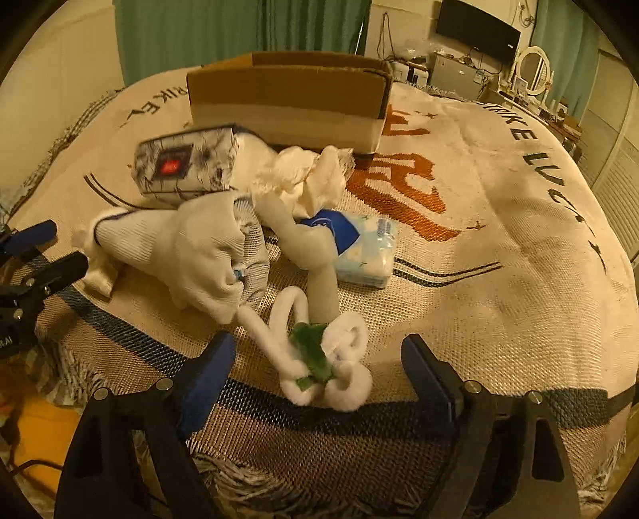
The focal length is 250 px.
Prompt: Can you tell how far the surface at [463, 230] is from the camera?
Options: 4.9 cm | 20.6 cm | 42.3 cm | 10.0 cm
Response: 20.6 cm

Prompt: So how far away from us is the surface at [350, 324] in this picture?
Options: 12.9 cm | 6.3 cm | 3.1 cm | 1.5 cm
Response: 12.9 cm

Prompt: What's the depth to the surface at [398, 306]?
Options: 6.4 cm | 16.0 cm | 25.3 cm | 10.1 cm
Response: 16.0 cm

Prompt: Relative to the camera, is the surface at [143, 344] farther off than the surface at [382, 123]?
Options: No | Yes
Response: No

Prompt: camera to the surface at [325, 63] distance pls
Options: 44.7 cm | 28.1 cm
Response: 28.1 cm

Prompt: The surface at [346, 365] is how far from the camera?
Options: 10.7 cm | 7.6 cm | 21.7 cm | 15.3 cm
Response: 10.7 cm

